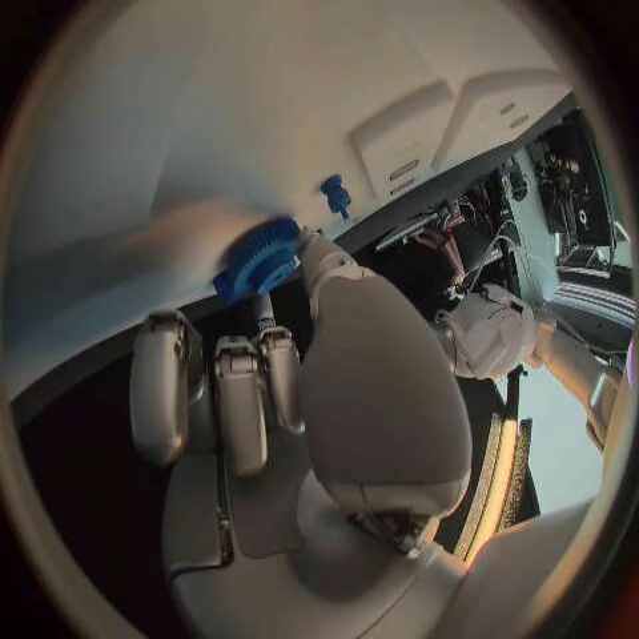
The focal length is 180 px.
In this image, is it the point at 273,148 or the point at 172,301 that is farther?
the point at 172,301

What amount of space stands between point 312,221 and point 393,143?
88 mm

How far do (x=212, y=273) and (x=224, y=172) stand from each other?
0.279ft

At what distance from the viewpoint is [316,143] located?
6.3 centimetres

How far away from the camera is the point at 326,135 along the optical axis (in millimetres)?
60

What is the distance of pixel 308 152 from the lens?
6.6 centimetres

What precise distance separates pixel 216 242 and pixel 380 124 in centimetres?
9.8

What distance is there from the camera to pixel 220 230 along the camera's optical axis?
0.278ft

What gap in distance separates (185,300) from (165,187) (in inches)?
4.42

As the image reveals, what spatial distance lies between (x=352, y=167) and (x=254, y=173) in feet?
0.20

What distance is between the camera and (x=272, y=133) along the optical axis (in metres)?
0.05

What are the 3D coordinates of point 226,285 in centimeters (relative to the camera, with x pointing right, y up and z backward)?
(-6.9, 2.1, -13.2)

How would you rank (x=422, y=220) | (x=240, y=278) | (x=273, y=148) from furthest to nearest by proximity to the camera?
1. (x=422, y=220)
2. (x=240, y=278)
3. (x=273, y=148)

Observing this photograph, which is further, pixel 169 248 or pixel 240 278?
pixel 240 278

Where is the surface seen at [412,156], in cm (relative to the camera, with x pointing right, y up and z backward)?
(6.3, 8.3, -8.7)

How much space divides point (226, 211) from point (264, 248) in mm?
34

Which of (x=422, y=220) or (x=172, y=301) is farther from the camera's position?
(x=422, y=220)

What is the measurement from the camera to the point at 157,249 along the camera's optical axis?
0.06 metres

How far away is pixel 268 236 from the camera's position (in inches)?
4.15

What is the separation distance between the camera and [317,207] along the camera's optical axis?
0.410 feet

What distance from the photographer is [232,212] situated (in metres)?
0.08

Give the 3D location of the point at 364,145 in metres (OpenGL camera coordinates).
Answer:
(0.023, 0.063, -0.066)

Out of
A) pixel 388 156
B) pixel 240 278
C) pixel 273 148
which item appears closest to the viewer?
pixel 273 148
